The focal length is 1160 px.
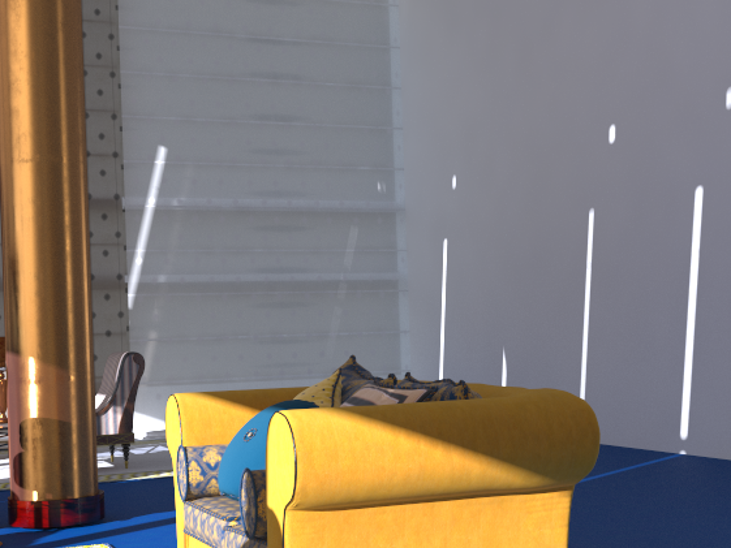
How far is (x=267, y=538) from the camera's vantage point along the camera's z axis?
132 inches

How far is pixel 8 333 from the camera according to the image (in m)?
6.69

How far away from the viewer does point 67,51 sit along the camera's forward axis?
22.3 feet

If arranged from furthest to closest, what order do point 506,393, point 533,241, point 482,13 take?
point 482,13, point 533,241, point 506,393

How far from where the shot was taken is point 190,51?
13.4 meters

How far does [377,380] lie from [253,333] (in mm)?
9510

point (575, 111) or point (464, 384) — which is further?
point (575, 111)

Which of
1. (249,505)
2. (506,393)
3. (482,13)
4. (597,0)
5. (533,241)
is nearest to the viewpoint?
(249,505)

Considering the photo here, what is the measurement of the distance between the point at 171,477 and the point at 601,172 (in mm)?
4634

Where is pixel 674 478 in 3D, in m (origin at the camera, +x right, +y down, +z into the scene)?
(2.12, 1.40, 7.82)

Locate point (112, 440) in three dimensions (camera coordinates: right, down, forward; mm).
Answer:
(-2065, 1364, 9422)

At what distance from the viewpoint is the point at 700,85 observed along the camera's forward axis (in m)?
9.15

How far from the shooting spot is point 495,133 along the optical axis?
1221 cm

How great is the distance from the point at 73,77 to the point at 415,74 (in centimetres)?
768

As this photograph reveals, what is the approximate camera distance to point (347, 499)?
3231 mm

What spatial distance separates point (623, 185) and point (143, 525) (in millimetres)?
5435

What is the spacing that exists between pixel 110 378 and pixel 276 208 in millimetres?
4375

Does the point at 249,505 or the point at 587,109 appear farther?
the point at 587,109

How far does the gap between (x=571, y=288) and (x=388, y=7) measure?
17.0ft

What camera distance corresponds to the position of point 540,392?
3588mm

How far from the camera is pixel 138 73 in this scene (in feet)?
43.3

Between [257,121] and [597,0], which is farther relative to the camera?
[257,121]

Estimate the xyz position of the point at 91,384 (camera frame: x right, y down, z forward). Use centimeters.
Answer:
(-161, 65, 680)
